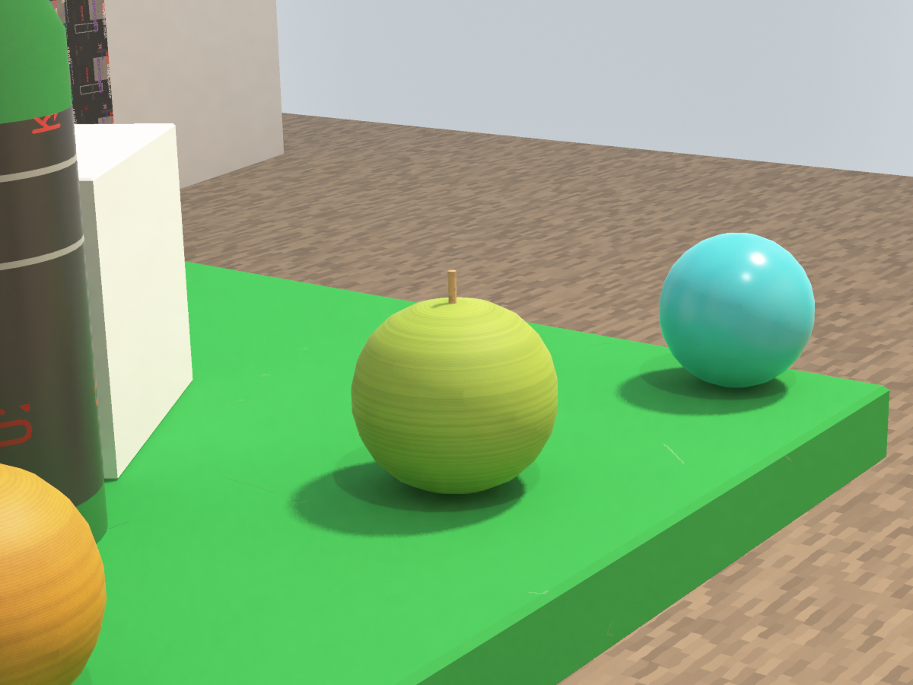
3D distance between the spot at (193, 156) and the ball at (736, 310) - 461.6 centimeters.
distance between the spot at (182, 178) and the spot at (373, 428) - 463.8 centimeters.
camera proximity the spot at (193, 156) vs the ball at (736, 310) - The ball at (736, 310).
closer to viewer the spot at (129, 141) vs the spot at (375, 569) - The spot at (375, 569).
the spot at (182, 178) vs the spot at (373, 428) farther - The spot at (182, 178).
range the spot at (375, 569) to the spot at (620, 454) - 11.8 centimeters.
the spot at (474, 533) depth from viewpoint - 50.9 centimeters.
